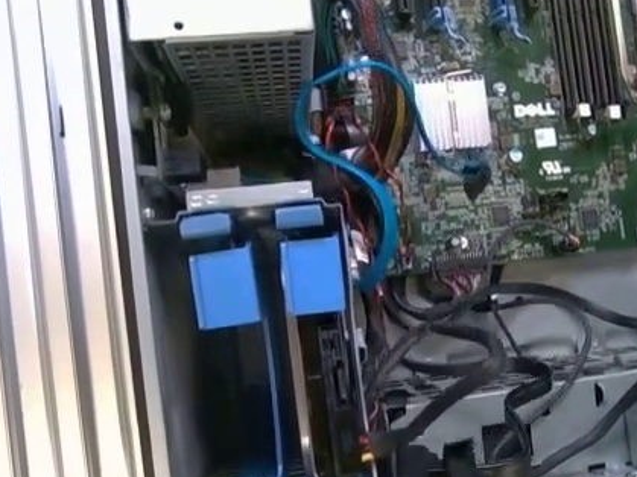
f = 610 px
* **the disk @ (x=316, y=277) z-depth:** 8 inches
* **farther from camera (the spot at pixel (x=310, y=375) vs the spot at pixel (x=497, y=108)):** The spot at pixel (x=497, y=108)
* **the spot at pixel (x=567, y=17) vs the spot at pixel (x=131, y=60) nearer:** The spot at pixel (x=131, y=60)
